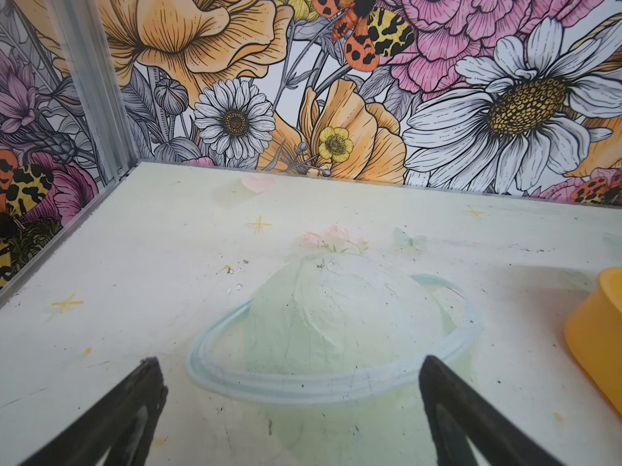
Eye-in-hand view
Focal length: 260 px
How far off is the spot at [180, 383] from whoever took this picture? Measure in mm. 186 millimeters
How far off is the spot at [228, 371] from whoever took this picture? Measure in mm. 197 millimeters
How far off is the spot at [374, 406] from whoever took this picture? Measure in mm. 196 millimeters
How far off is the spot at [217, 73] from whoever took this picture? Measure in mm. 368 millimeters
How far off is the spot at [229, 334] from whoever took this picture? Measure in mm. 218 millimeters
